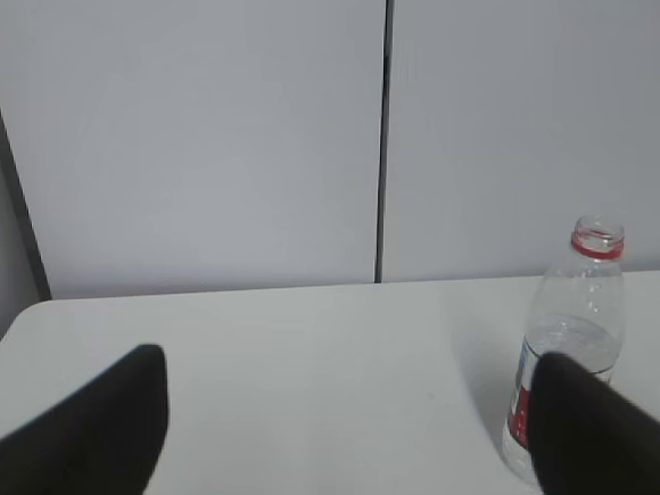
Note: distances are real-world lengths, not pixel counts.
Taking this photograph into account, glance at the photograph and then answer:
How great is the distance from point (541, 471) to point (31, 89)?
1.934 feet

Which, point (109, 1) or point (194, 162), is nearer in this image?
point (109, 1)

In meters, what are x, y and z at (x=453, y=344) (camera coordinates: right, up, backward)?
(0.127, -0.099, -0.577)

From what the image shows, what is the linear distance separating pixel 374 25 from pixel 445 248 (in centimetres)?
27.4

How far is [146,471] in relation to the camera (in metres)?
0.111

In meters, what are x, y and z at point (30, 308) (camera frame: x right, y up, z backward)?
(-0.327, -0.067, -0.629)

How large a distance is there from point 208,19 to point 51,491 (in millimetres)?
523

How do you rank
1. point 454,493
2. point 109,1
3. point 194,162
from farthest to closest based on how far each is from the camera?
1. point 194,162
2. point 109,1
3. point 454,493

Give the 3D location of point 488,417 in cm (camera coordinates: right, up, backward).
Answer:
(13.9, -14.8, -49.4)

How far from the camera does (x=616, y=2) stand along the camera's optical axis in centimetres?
54.6

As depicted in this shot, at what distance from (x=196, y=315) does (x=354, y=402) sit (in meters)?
0.210

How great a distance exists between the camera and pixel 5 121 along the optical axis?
57.2 centimetres

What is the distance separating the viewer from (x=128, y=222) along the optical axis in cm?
63.9

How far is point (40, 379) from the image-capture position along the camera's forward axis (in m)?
0.534

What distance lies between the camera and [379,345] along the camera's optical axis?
0.573m

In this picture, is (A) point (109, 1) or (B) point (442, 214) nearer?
(A) point (109, 1)

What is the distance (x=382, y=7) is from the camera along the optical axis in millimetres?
533

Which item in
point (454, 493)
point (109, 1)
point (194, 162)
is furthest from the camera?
point (194, 162)

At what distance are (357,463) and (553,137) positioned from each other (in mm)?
406

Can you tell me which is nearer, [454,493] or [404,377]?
[454,493]

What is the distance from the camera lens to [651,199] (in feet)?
2.187

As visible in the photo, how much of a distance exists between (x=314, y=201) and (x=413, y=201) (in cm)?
11.4

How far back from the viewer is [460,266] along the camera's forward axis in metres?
0.692
